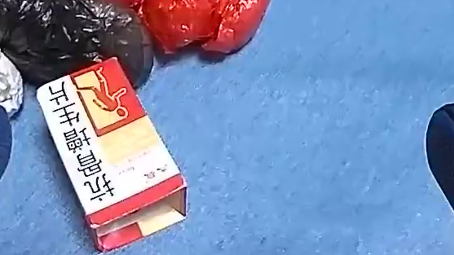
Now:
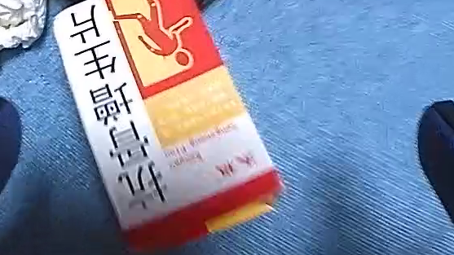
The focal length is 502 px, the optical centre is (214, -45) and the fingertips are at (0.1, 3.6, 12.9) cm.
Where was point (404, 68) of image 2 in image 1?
[273, 127]
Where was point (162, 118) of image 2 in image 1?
[110, 147]
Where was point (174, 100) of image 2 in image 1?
[117, 137]
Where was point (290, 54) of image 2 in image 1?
[193, 119]
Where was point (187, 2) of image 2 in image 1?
[123, 80]
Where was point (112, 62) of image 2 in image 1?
[76, 115]
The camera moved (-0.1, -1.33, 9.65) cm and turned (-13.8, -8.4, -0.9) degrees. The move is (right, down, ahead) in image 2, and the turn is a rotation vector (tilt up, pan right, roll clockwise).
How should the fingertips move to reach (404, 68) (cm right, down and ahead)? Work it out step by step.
Match in image 1: (273, 127)
Lens distortion: noticeable, but triangulation still works here
With the camera's turn undone = (273, 127) rotated by (13.8, 8.4, 0.9) degrees = (343, 4)
Shift in y = 4 - 68 = -64 px
Pixels from centre = 4 - (-45) = 49 px
Depth = (focal length · move down - pixels from centre · move ahead) / shift = (502 · (-1.33) - 49 · 9.65) / (-64) = (-667.66 - 472.85) / (-64) = -1140.51 / (-64) = 17.8 cm
Right of the camera ≈ 7.2 cm
Down from the camera ≈ 4.3 cm
From the fingertips = (right, down, depth) - fingertips = (7.2, 4.3, 17.8) - (0.1, 3.6, 12.9) = (7.1, 0.7, 4.9) cm
Between the fingers? no
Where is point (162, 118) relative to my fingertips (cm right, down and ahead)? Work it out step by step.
Match in image 1: (110, 147)
Lens distortion: too large to triangulate
Depth by eye ≈ 13.6 cm
Right of the camera ≈ -1.5 cm
Down from the camera ≈ 4.6 cm
From the fingertips = (right, down, depth) - fingertips = (-1.5, 4.6, 13.6) - (0.1, 3.6, 12.9) = (-1.6, 1.0, 0.7) cm
Between the fingers? maybe
